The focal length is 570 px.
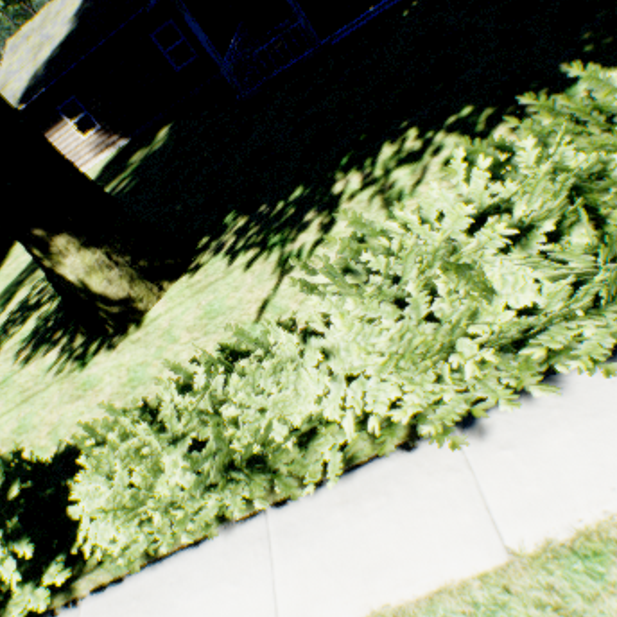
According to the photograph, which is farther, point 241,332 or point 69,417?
point 69,417

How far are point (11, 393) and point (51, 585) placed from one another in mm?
5435

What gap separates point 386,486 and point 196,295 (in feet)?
17.4

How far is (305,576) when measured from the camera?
4647 mm

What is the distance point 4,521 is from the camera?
5.81m

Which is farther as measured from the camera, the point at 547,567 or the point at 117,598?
the point at 117,598

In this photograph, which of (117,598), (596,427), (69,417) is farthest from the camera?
(69,417)

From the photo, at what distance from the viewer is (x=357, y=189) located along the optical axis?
869 centimetres

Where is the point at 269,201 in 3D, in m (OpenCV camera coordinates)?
(-0.75, -1.94, 10.16)

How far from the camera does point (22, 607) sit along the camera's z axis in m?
5.83

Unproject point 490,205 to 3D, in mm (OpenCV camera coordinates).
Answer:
(1346, -804, 4538)

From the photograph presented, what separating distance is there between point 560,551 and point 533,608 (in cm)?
38

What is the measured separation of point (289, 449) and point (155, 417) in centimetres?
146

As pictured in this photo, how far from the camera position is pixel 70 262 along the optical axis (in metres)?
9.04

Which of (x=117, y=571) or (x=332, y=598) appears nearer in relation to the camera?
(x=332, y=598)

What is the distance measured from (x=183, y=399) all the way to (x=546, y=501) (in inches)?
133

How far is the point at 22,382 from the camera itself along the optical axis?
10707 mm

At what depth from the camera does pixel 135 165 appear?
18260mm

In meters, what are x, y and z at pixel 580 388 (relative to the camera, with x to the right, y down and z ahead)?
(1.93, 0.56, 4.55)

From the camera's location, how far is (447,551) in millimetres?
4230

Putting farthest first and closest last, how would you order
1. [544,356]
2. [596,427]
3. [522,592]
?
[544,356]
[596,427]
[522,592]

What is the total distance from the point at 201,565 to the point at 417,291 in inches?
121

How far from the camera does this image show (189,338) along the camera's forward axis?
8371 millimetres
